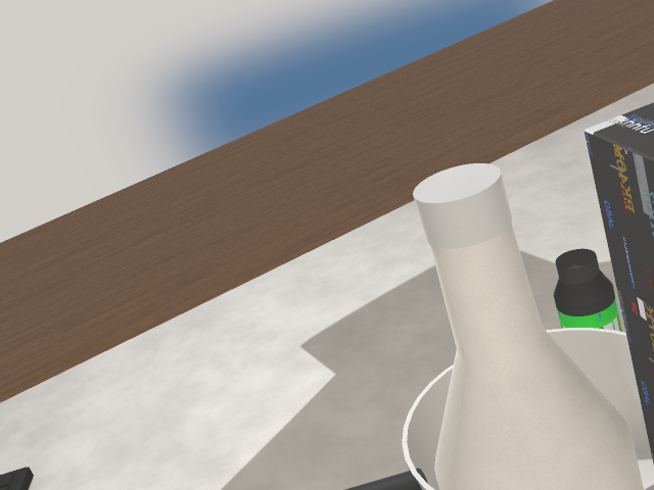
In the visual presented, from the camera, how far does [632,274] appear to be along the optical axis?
0.36 m

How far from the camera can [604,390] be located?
1.880ft

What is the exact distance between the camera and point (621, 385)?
22.14 inches

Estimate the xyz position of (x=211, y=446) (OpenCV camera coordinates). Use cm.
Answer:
(-9.9, 17.3, 74.7)

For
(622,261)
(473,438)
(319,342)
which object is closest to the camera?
(473,438)

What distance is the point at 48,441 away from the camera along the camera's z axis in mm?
842

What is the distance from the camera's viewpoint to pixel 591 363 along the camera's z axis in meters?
0.57

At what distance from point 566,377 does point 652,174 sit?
0.08 m

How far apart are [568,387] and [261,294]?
69.9cm

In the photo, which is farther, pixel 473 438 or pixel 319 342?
pixel 319 342

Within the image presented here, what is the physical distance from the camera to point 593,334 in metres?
0.56

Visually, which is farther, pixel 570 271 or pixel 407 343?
pixel 407 343

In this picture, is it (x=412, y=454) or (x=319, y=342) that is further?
(x=319, y=342)

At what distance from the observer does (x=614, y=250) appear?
0.37 metres

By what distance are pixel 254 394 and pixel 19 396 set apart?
307mm

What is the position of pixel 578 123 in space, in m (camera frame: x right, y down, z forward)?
(0.333, -0.161, 1.154)

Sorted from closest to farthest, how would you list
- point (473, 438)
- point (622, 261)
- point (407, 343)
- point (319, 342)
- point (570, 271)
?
point (473, 438)
point (622, 261)
point (570, 271)
point (407, 343)
point (319, 342)

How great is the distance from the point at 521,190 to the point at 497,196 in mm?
757

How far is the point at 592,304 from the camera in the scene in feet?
2.11

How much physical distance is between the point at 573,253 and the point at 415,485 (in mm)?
258

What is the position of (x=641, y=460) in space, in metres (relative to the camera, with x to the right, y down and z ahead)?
(0.205, 0.141, 0.569)

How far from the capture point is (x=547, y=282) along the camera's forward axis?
816mm

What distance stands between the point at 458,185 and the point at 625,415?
1.138 ft
